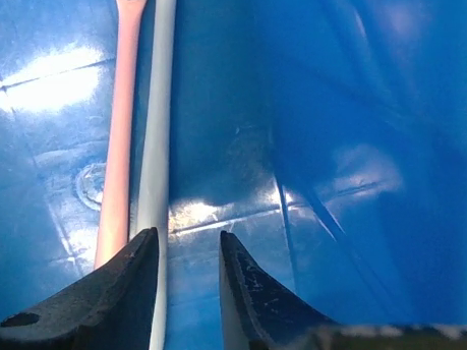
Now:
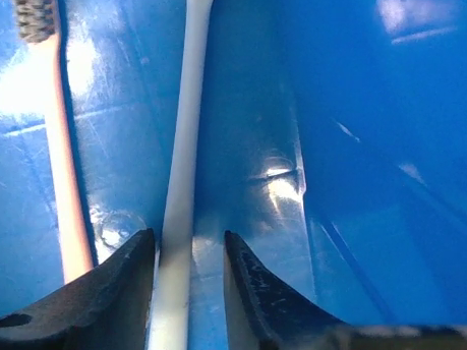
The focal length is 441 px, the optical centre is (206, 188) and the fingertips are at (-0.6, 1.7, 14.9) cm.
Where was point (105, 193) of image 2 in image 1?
[85, 147]
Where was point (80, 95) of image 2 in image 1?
[65, 53]
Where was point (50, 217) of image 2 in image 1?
[34, 171]
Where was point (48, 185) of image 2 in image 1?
[32, 140]
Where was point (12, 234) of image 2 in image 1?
out of view
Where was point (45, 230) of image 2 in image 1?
[30, 183]
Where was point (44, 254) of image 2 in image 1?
[29, 207]
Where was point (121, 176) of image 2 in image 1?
[99, 130]
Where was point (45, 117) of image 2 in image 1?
[29, 74]
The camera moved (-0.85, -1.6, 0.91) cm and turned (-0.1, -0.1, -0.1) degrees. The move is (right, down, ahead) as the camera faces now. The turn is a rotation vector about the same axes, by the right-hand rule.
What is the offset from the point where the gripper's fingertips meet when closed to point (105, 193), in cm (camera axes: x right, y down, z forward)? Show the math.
In image 1: (85, 147)
Lens distortion: small
Corrected for the turn = (85, 147) rotated by (0.1, 0.1, 0.1) degrees = (86, 146)
Shift in y = 146 − 193 = -47 px
Pixels from centre = 146 − 188 = -42 px
Depth = (focal length × move down − pixels from centre × move ahead) / shift = (441 × (-1.6) − (-42) × 0.91) / (-47) = (-705.6 − (-38.22)) / (-47) = -667.38 / (-47) = 14.2 cm
Right of the camera = (x − centre x) × depth / focal length = (105 − 206) × 14.2 / 441 = -3.3 cm
Down from the camera = (y − centre y) × depth / focal length = (193 − 188) × 14.2 / 441 = 0.2 cm
From the fingertips = (right, down, depth) − fingertips = (-3.3, 0.2, 14.2) − (-0.6, 1.7, 14.9) = (-2.7, -1.5, -0.7) cm
Would the fingertips close on that exact spot? maybe
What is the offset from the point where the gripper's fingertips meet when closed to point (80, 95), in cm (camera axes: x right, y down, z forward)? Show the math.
In image 1: (65, 53)
Lens distortion: small
Corrected for the turn = (65, 53) rotated by (0.1, 0.1, 0.1) degrees = (66, 52)
Shift in y = 52 − 95 = -43 px
Pixels from centre = 52 − 188 = -136 px
Depth = (focal length × move down − pixels from centre × move ahead) / shift = (441 × (-1.6) − (-136) × 0.91) / (-43) = (-705.6 − (-123.76)) / (-43) = -581.84 / (-43) = 13.5 cm
Right of the camera = (x − centre x) × depth / focal length = (80 − 206) × 13.5 / 441 = -3.9 cm
Down from the camera = (y − centre y) × depth / focal length = (95 − 188) × 13.5 / 441 = -2.8 cm
From the fingertips = (right, down, depth) − fingertips = (-3.9, -2.8, 13.5) − (-0.6, 1.7, 14.9) = (-3.3, -4.5, -1.4) cm
Would the fingertips close on that exact spot? no
